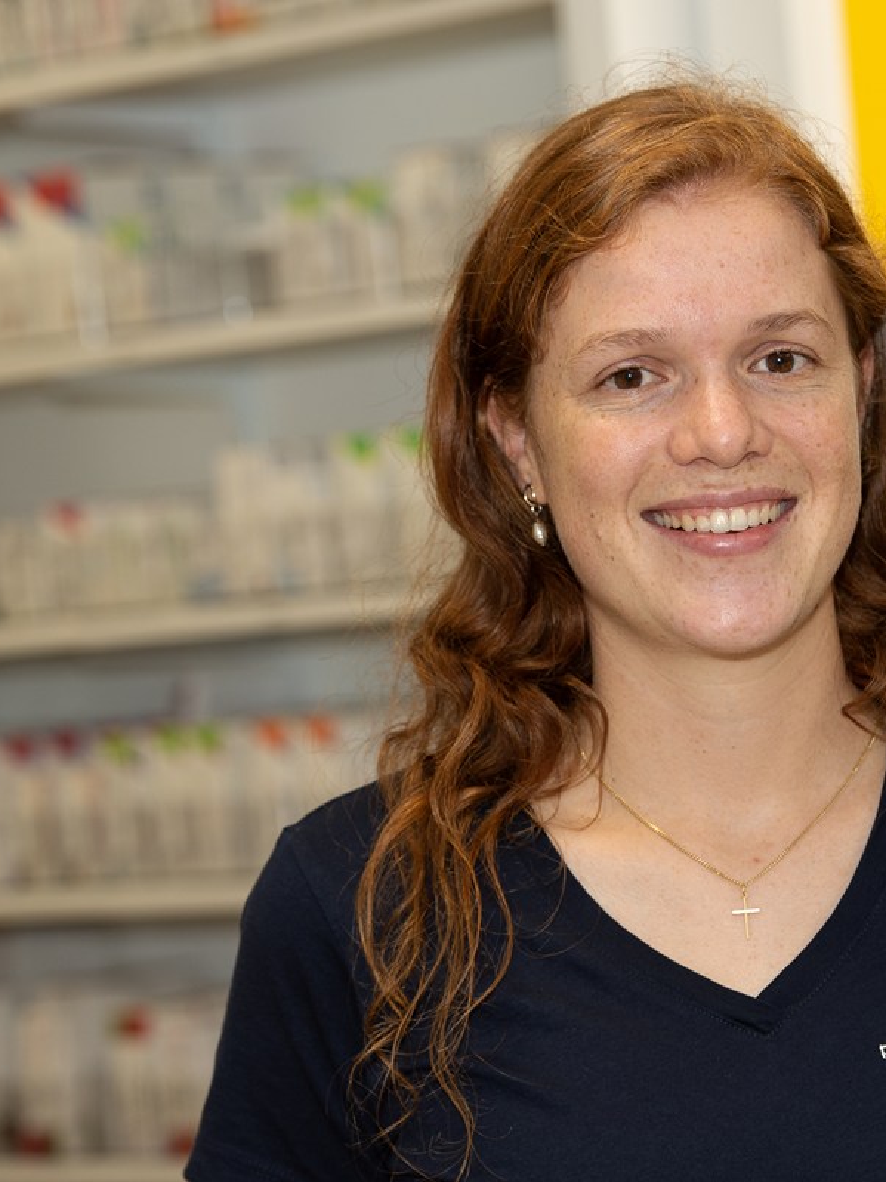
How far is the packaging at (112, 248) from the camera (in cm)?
453.1
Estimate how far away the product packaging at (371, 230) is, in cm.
435.6
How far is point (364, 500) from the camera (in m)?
4.356
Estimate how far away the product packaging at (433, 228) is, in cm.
431.3
